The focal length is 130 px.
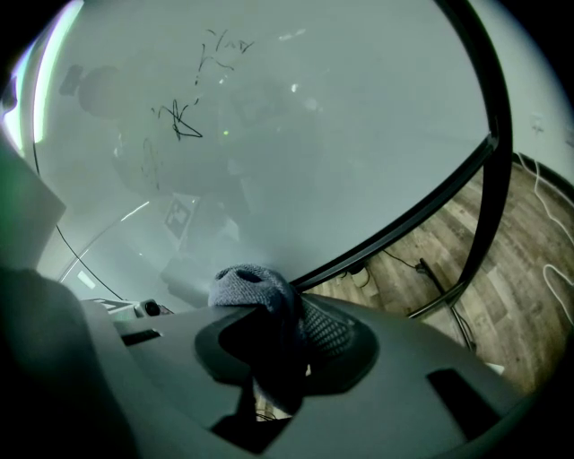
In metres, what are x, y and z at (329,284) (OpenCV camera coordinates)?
(0.264, 0.372, 0.808)

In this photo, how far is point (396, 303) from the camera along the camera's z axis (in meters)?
0.462

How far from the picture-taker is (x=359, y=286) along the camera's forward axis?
656mm

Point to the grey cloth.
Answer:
(247, 281)

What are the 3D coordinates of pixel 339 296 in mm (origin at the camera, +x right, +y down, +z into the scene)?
(293, 401, 701)

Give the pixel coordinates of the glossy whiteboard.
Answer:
(295, 134)

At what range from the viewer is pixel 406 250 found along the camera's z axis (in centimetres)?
57.8

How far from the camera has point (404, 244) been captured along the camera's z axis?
0.605 m

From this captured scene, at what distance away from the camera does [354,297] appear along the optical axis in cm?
63.3

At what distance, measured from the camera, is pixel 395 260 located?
1.950ft

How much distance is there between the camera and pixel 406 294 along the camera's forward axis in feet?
1.484

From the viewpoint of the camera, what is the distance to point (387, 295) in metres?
0.514
